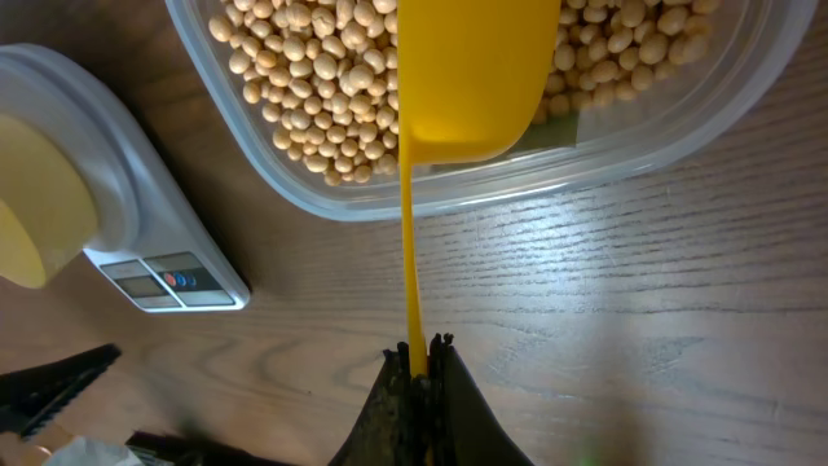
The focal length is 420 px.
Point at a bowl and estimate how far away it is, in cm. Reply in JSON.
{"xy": [31, 194], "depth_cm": 23.9}
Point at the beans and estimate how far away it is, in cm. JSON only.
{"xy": [311, 78], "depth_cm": 14.3}
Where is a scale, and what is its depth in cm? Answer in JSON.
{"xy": [136, 206], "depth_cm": 28.4}
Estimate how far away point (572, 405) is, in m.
0.26
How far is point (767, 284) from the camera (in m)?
0.18
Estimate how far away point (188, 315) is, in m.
0.40
